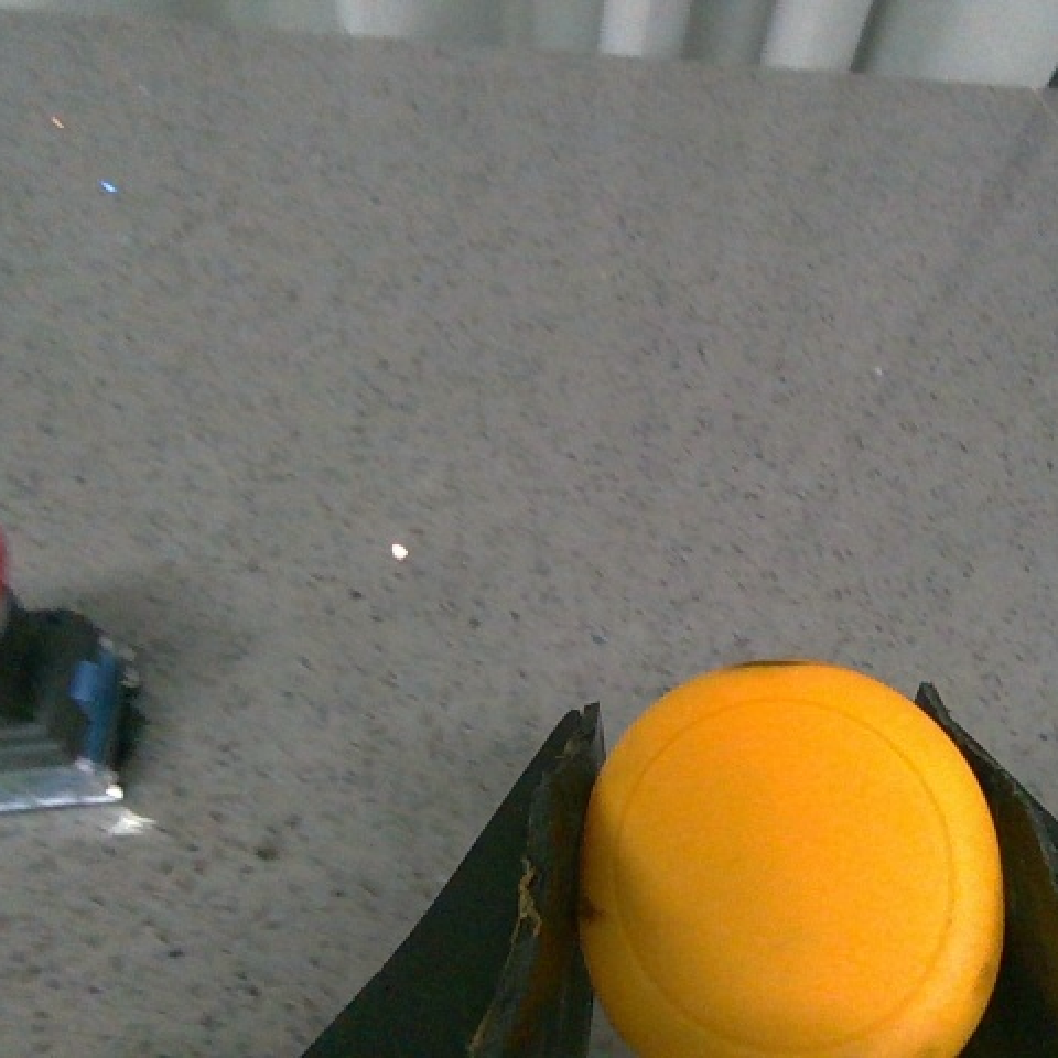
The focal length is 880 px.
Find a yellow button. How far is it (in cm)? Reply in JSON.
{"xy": [796, 893], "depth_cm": 7.1}
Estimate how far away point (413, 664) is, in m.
0.221
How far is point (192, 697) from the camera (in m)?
0.205
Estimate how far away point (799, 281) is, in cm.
34.6
